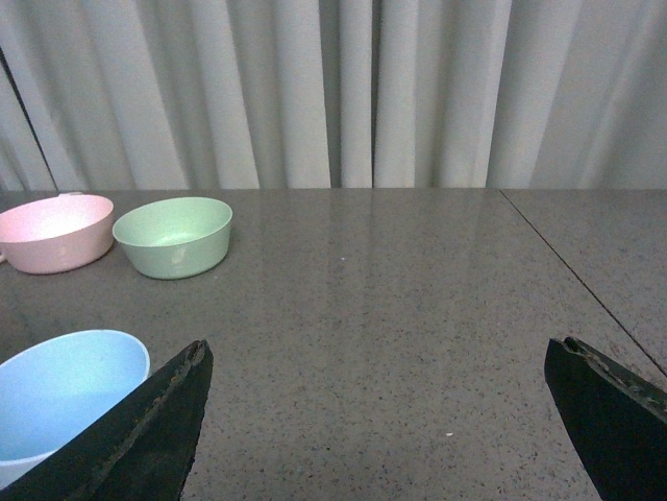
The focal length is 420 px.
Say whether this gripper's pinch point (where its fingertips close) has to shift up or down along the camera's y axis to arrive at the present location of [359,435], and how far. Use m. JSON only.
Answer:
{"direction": "down", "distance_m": 0.090}

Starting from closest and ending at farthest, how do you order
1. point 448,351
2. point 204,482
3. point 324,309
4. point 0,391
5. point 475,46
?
point 0,391 < point 204,482 < point 448,351 < point 324,309 < point 475,46

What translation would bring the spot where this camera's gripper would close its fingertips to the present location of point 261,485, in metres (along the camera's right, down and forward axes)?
(-0.049, 0.107, 0.131)

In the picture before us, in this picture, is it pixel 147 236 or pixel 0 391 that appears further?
pixel 147 236

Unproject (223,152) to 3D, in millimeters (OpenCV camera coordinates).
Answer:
(-162, -150, 608)

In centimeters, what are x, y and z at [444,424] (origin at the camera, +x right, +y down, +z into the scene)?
(7.1, 10.8, 26.4)

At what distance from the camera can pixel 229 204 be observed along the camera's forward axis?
1.921ft

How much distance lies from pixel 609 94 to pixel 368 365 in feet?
1.838

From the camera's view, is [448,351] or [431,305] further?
[431,305]

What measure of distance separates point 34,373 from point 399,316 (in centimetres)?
25.9

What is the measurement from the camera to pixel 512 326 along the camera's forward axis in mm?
350

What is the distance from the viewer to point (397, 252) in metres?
0.461

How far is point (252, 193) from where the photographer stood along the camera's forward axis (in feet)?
2.031

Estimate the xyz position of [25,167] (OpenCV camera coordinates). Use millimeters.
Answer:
(-460, -131, 612)

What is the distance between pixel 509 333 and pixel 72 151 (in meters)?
0.644

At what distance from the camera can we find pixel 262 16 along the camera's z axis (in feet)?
1.720

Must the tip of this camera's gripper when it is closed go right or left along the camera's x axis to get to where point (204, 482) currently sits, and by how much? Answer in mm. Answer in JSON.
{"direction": "left", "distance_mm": 81}

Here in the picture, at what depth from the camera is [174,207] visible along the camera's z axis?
482 millimetres

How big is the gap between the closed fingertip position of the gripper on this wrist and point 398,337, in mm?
244

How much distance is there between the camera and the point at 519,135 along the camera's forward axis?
1.975ft

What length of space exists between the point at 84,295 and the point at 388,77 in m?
0.443

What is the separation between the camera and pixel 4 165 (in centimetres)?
61.6

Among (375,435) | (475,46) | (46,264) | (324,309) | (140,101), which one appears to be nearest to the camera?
(375,435)

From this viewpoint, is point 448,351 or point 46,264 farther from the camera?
point 46,264

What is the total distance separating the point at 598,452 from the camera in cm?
8.2

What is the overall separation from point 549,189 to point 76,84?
0.705m

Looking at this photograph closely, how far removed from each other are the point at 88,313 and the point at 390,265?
0.951ft
